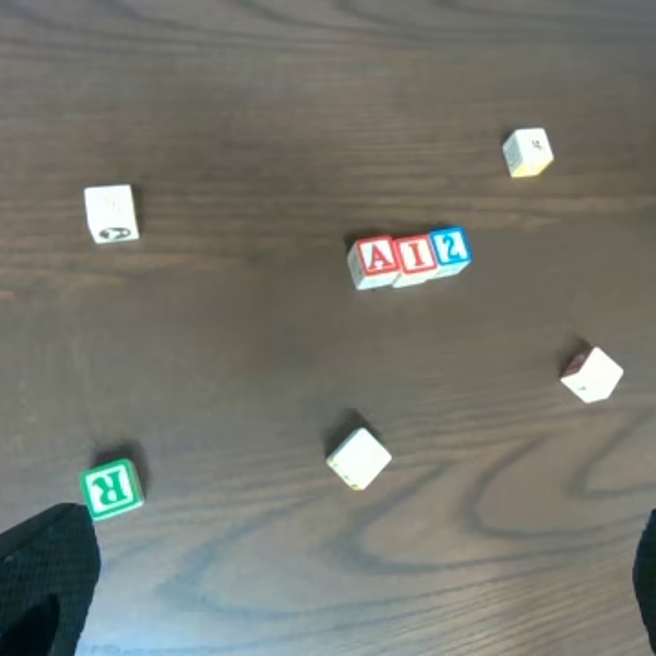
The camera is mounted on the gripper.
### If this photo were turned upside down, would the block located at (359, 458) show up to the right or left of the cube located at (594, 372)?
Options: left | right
right

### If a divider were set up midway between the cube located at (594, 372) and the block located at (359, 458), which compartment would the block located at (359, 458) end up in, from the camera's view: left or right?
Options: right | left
left

